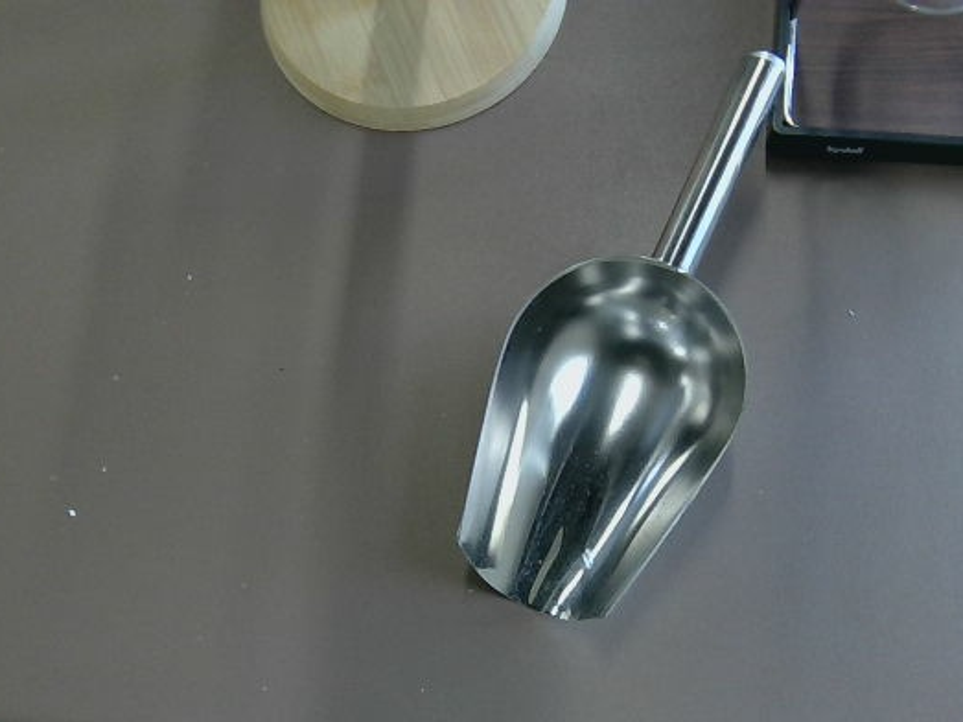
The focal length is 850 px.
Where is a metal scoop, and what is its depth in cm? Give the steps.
Position in the image: (612, 452)
Edge pixels: (538, 293), (744, 361)
Span in the image = sqrt((744 - 538)**2 + (361 - 293)**2) = 217 px
Real span ~ 8.5 cm
Depth = focal length * real span / span in the image = 850 * 8.5 / 217 = 33.3 cm
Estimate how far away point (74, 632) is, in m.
0.37
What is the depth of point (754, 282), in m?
0.38
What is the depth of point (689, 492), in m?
0.33
